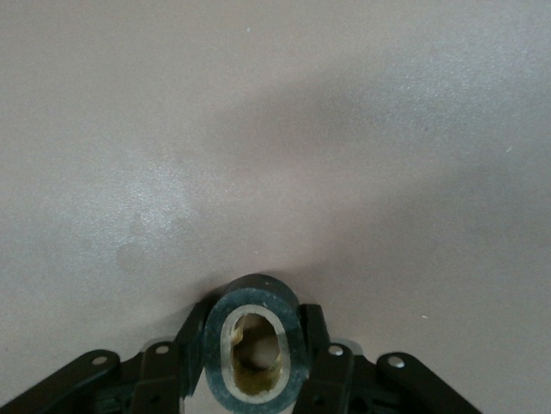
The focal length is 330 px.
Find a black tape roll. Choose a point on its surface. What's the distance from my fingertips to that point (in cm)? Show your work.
Where the fingertips would meet: at (257, 337), depth ≈ 16.4 cm
Black tape roll: at (244, 388), depth ≈ 13.9 cm
Forward = object depth − fingertip depth = 13.9 − 16.4 = -2.5 cm
Right of the fingertips ≈ -0.4 cm
Down from the fingertips ≈ 1.2 cm
Distance = √(forward² + right² + down²) = √((-2.5)² + (-0.4)² + 1.2²) = 2.8 cm
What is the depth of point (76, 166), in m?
0.14
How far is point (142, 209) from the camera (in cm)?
14.7
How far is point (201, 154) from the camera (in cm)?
14.3
